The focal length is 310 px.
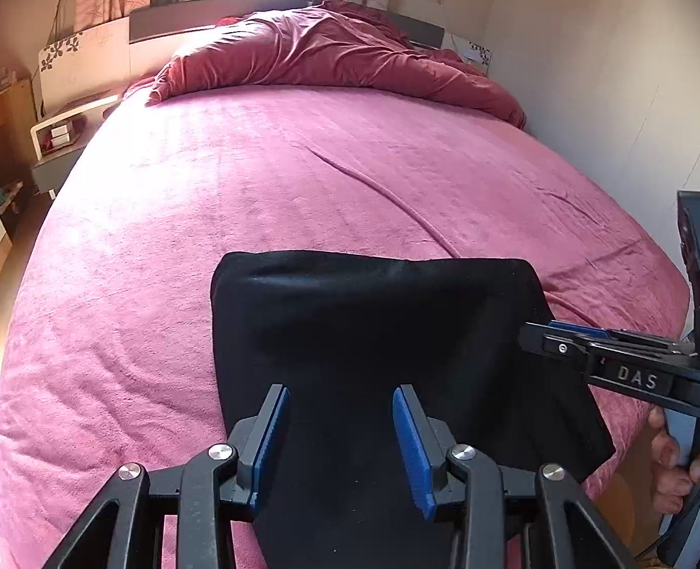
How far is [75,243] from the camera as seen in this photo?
11.40 inches

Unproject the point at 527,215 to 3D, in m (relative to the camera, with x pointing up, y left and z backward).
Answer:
(0.131, -0.323, -0.501)

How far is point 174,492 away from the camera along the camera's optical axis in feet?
0.18

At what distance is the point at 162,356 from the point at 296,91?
88.8cm

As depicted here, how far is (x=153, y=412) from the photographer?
19.0 cm

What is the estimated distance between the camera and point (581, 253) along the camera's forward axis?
18.47 inches

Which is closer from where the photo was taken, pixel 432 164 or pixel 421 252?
pixel 421 252

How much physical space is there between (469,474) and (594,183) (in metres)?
1.37

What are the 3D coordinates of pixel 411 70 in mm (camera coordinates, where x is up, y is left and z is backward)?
(812, -237, -977)

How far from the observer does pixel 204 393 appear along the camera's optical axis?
21.0cm

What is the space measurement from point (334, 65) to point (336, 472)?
112.2 centimetres

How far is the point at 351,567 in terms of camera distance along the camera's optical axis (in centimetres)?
12.0

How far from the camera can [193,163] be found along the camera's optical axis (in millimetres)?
425

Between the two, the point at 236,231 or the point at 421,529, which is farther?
the point at 236,231

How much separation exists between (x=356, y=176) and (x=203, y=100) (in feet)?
1.96

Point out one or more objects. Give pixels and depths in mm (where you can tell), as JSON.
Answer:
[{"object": "pink bed cover", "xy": [297, 181], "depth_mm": 412}, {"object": "crumpled dark-red duvet", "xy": [328, 53], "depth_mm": 863}, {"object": "nightstand", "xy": [62, 140]}, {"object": "pale wall", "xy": [603, 79]}]

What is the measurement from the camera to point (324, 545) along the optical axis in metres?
0.13

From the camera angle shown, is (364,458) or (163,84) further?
(163,84)
